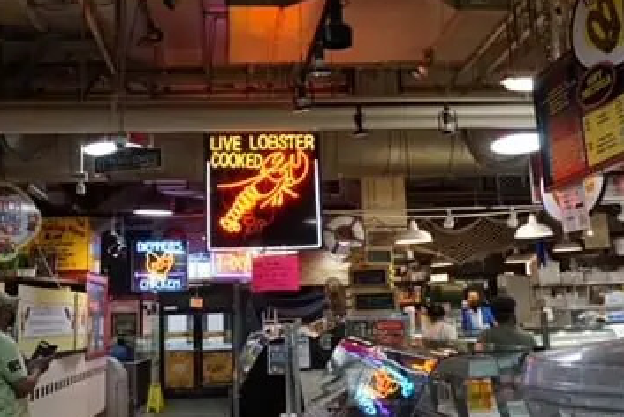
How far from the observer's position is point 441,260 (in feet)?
56.7

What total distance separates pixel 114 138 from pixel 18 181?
249 cm

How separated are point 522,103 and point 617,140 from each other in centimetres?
429

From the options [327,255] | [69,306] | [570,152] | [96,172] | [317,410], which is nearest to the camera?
[570,152]

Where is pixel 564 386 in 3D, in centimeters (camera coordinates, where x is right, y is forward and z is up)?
(40, 117, -28)

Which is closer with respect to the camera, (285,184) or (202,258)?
(285,184)

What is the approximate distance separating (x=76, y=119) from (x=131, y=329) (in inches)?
435

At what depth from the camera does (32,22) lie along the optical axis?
6.87 metres

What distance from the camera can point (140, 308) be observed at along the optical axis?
17.2m

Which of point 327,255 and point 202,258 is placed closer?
point 327,255

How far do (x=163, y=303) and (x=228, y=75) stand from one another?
9.83 metres

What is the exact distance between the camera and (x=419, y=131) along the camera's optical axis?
28.8ft

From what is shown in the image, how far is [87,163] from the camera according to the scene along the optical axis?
8.46 meters

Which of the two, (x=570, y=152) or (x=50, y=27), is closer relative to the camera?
(x=570, y=152)

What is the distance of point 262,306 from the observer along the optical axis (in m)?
14.2

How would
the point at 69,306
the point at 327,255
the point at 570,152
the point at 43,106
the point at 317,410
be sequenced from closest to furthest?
the point at 570,152 → the point at 317,410 → the point at 43,106 → the point at 69,306 → the point at 327,255

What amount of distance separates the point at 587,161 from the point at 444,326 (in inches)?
292

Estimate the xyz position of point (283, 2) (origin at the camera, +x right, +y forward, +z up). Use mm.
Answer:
(-227, 5662, 1644)

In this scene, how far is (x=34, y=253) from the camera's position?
39.0ft

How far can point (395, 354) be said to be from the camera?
3385 millimetres

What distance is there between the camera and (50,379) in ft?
28.8

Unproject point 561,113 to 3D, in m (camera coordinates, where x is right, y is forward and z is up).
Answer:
(1.17, 3.37, 0.44)

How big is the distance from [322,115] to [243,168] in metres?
1.07
